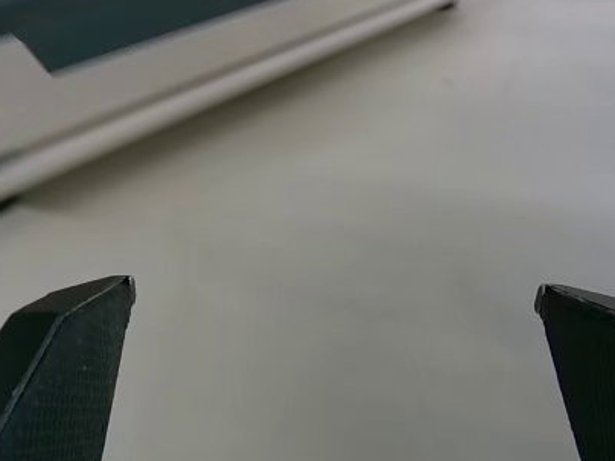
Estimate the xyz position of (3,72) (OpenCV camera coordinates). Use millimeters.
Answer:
(-92, -48, 181)

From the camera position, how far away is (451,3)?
0.38 meters

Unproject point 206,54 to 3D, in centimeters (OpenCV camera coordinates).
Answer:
(-3.9, -6.8, 23.4)

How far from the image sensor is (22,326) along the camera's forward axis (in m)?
0.07

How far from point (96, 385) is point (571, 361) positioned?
0.07 m

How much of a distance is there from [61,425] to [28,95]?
148 mm

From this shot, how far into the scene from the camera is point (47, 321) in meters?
0.07

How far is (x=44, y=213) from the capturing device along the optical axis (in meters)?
0.23

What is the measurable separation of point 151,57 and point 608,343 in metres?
0.18

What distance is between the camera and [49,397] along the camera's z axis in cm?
6.7

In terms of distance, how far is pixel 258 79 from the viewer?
0.842 feet

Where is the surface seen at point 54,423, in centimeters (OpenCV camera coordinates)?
(-2.9, 2.2, 6.8)

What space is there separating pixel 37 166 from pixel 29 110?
19 mm

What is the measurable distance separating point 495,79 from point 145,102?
177mm

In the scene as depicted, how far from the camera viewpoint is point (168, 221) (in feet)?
0.73

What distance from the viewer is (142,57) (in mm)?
215

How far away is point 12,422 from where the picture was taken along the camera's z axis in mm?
60
